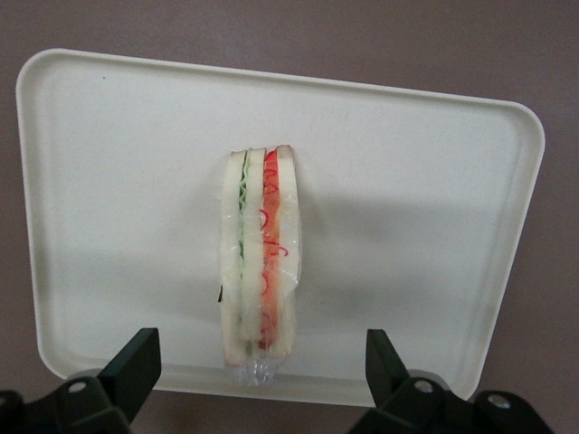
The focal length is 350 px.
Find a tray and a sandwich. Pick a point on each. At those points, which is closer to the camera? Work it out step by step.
Tray: at (117, 181), depth ≈ 26.4 cm
Sandwich: at (260, 280), depth ≈ 20.3 cm
Depths: 20.3 < 26.4
Answer: sandwich
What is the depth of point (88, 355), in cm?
30.1
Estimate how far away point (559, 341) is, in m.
0.303
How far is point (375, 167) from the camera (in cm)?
26.4
